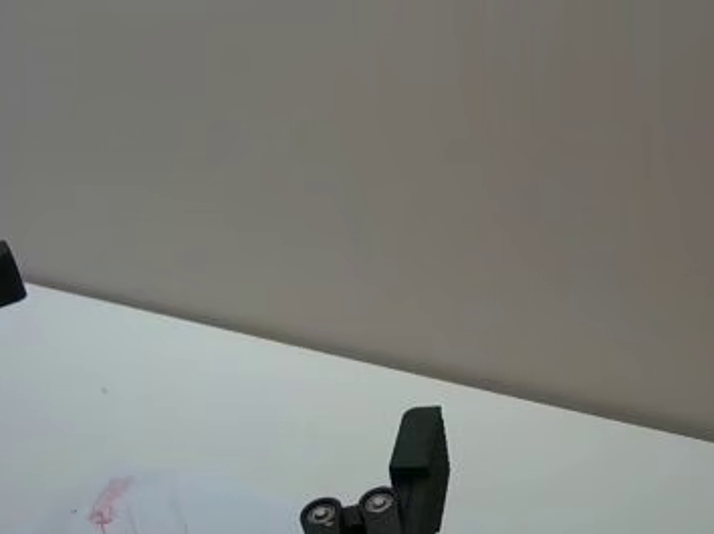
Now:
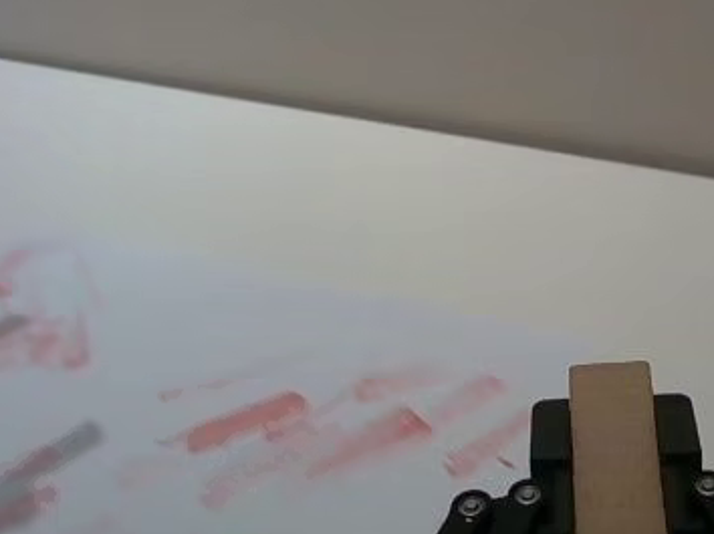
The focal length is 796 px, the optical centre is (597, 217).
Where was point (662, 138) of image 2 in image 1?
[678, 404]
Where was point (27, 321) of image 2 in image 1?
out of view
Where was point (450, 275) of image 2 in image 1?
[497, 523]
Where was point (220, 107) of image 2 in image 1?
[294, 356]
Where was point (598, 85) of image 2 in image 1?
[624, 357]
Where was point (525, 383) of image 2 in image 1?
out of view
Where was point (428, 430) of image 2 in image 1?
out of view
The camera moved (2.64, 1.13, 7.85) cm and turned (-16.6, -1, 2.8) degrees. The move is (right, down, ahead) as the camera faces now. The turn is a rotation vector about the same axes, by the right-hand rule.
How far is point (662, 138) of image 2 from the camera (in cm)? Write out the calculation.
In image 1: (678, 404)
Lens distortion: small
With the camera's turn undone = (678, 404) rotated by (16.6, 1, -2.8) degrees = (693, 166)
Shift in x = 693 − 662 = 31 px
Pixels from centre = 693 − 597 = 96 px
Depth = (focal length × move right − pixels from centre × move ahead) / shift = (796 × 2.64 − 96 × 7.85) / 31 = (2101.44 − 753.6) / 31 = 1347.84 / 31 = 43.5 cm
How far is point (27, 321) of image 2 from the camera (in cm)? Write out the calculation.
In image 1: out of view, so can't triangulate
Depth ≈ 32.7 cm
